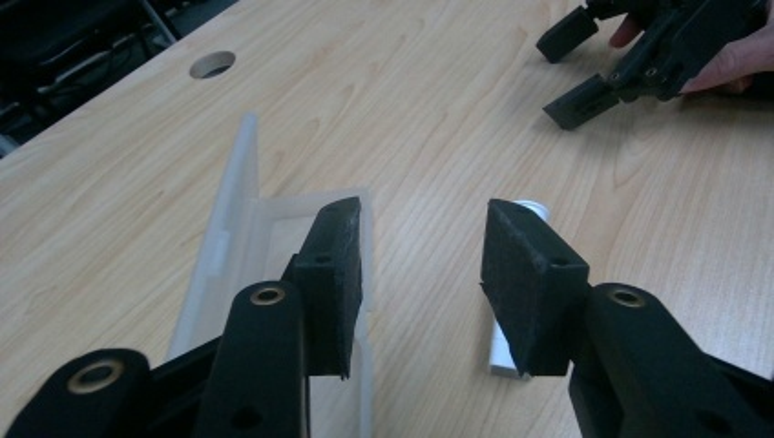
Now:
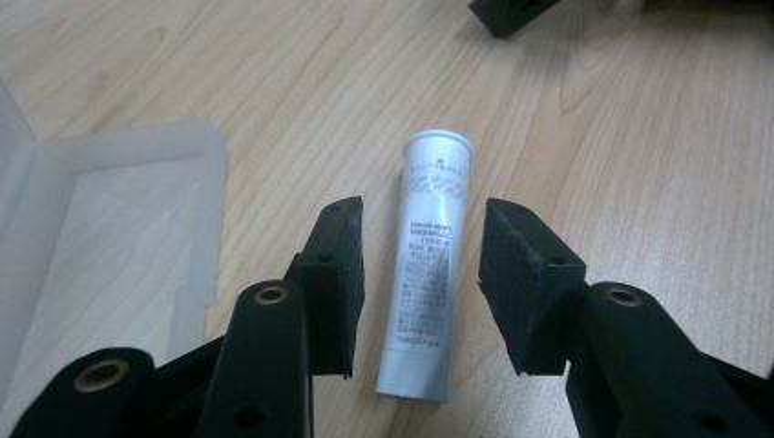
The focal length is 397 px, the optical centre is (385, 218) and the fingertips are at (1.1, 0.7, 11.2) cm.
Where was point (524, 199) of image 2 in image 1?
[585, 250]
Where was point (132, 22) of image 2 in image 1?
[296, 115]
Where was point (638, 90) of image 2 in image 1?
[675, 170]
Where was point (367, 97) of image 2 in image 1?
[468, 172]
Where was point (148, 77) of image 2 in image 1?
[311, 155]
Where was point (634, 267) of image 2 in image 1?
[669, 300]
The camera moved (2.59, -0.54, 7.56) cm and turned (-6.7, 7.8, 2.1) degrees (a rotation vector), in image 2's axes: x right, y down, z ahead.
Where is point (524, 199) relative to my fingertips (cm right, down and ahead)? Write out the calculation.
Match in image 1: (585, 250)
Lens distortion: small
Corrected for the turn = (585, 250) rotated by (6.7, -7.8, -2.1) degrees = (521, 197)
Shift in x = 521 - 524 = -3 px, too small to triangulate
Estimated depth ≈ 15.4 cm
Right of the camera = (x - centre x) × depth / focal length = (524 - 385) × 15.4 / 397 = 5.4 cm
Down from the camera = (y - centre y) × depth / focal length = (199 - 218) × 15.4 / 397 = -0.7 cm
From the fingertips = (right, down, depth) - fingertips = (5.4, -0.7, 15.4) - (1.1, 0.7, 11.2) = (4.3, -1.4, 4.2) cm
Between the fingers? no
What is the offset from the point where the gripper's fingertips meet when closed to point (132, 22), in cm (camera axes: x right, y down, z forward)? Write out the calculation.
Match in image 1: (296, 115)
Lens distortion: small
Corrected for the turn = (296, 115) rotated by (6.7, -7.8, -2.1) degrees = (227, 63)
Shift in x = 227 - 132 = 95 px
Pixels from centre = 227 - 385 = -158 px
Depth = (focal length × move right - pixels from centre × move ahead) / shift = (397 × 2.59 - (-158) × 7.56) / 95 = (1028.23 - (-1194.48)) / 95 = 2222.71 / 95 = 23.4 cm
Right of the camera ≈ -15.1 cm
Down from the camera ≈ -11.7 cm
From the fingertips = (right, down, depth) - fingertips = (-15.1, -11.7, 23.4) - (1.1, 0.7, 11.2) = (-16.2, -12.4, 12.2) cm
Between the fingers? no
